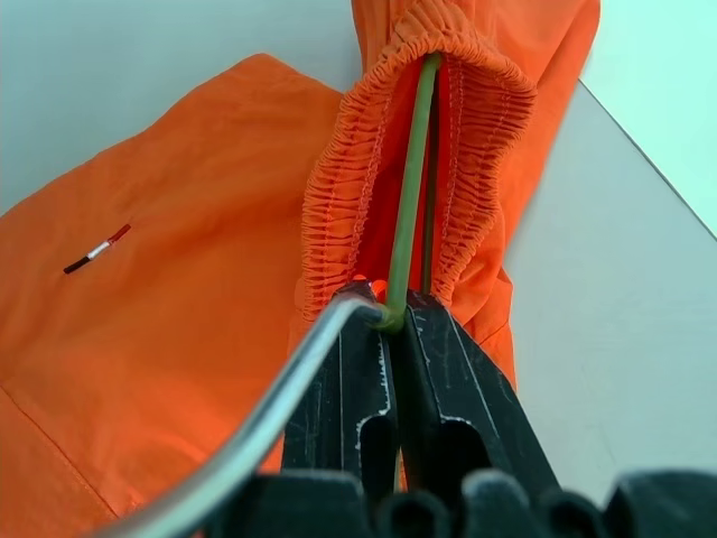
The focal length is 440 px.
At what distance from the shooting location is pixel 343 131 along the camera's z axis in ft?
0.380

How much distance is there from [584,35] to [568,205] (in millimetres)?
118

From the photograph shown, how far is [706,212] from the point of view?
263 mm

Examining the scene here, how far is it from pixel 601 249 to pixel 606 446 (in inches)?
4.29

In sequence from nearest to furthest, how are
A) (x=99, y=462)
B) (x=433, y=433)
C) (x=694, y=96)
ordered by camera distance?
(x=433, y=433) → (x=99, y=462) → (x=694, y=96)

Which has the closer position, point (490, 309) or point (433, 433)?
point (433, 433)

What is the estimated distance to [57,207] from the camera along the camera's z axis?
0.804ft

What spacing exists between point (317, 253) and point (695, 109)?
0.294m

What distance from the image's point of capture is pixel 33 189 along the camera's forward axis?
255mm

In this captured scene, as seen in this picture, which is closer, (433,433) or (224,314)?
(433,433)

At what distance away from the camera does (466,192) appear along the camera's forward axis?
0.418ft

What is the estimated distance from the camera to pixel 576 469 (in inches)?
8.92

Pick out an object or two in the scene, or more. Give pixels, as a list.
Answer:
- thin wire hanger [404,191]

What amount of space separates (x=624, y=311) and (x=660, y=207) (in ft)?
0.231

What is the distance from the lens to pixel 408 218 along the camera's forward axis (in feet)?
0.328

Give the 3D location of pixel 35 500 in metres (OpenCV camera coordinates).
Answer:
(-0.142, 0.104, 0.195)

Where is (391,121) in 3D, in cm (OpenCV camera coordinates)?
(1.1, -3.9, 11.8)

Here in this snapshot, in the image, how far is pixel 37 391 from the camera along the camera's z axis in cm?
21.4
